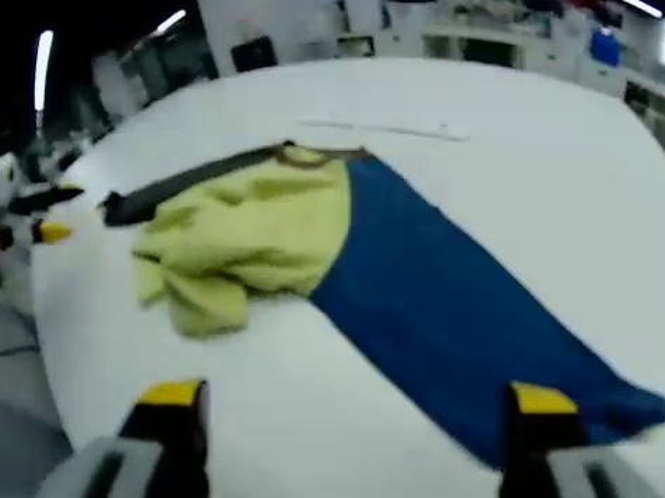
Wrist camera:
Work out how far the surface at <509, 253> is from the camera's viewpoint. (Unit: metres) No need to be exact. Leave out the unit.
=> 0.22
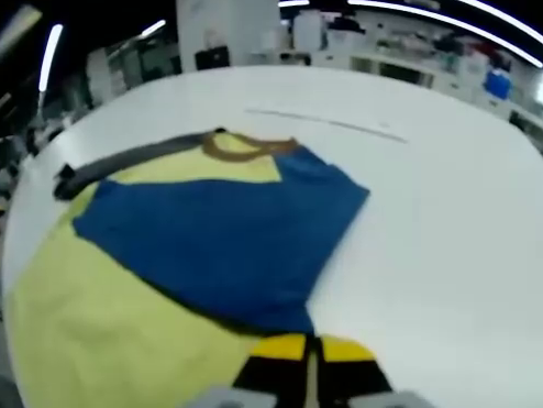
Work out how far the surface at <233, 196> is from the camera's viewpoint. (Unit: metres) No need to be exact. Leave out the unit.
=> 0.21
